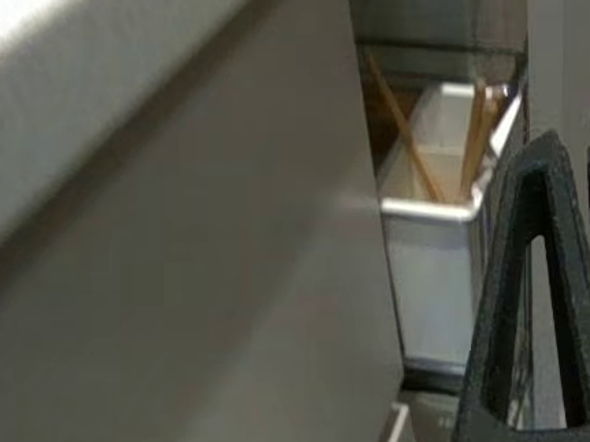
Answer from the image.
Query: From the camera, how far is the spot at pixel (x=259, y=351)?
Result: Somewhere near 0.431 m.
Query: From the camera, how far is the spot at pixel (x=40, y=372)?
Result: Somewhere near 0.295 m.
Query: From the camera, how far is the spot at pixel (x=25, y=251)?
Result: Somewhere near 0.284 m.
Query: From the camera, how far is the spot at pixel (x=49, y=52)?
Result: Somewhere near 0.230 m.
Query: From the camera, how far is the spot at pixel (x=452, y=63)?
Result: Somewhere near 0.810 m.
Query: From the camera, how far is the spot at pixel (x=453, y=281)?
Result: Somewhere near 0.637 m.
